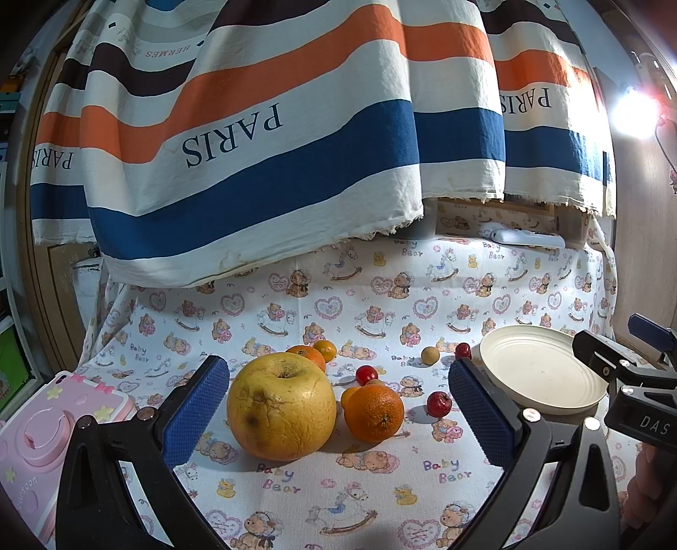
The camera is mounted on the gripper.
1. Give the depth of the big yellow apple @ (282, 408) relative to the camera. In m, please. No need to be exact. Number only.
0.15
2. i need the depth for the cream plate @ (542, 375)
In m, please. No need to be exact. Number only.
0.23
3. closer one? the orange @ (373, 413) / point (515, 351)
orange @ (373, 413)
